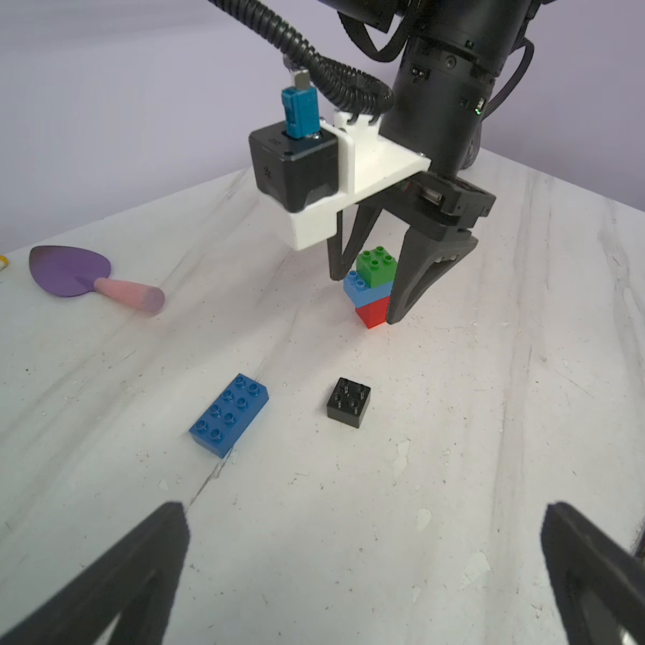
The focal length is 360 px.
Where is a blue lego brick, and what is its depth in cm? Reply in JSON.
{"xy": [226, 420], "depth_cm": 31.3}
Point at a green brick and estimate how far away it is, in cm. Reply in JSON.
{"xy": [376, 265], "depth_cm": 37.1}
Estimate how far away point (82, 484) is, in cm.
29.2
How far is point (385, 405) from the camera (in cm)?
35.2
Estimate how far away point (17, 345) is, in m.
0.379
